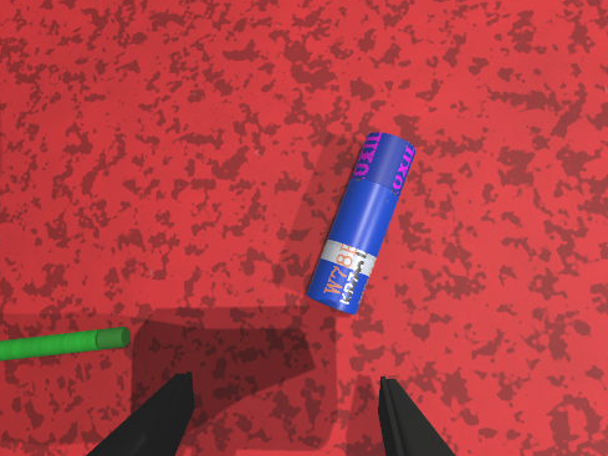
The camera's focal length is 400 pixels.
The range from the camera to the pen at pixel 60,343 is 6.9 inches.
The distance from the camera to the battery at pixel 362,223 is 6.0 inches.
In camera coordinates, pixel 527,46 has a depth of 6.8 inches.
